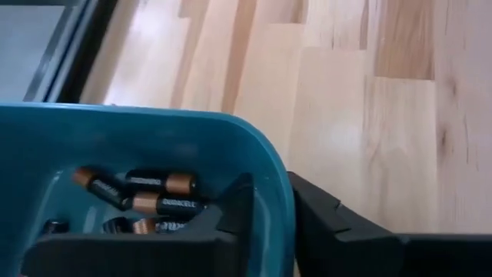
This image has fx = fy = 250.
Which direction in the camera image, right or left, would you advise sending the gripper so it ends up nearer the dark battery @ (117, 225)? left
To open up the sideways distance to the dark battery @ (117, 225), should the arm shift left or right as seen by the wrist camera? right
